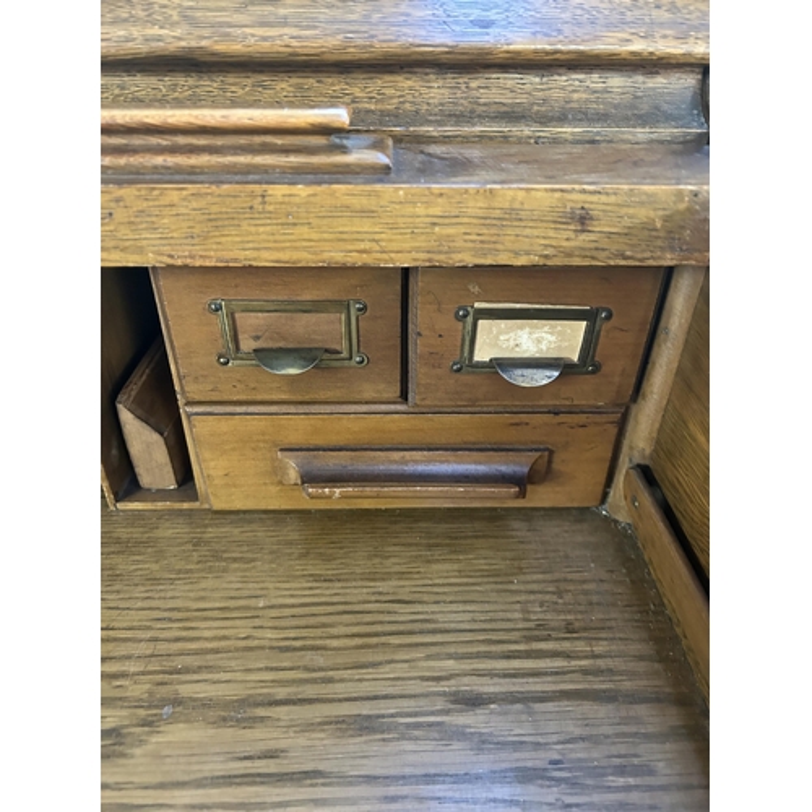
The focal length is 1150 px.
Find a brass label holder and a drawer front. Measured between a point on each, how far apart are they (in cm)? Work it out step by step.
Brass label holder: at (289, 354), depth ≈ 59.5 cm
Drawer front: at (405, 458), depth ≈ 65.3 cm
Difference across the image ≈ 8.2 cm
Depth difference = 65.3 − 59.5 = 5.8 cm
Straight-line distance = √(difference across the image² + depth difference²) = √(8.2² + 5.8²) = 10.0 cm
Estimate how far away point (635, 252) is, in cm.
54.0
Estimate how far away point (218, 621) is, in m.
0.618
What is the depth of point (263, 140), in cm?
53.5
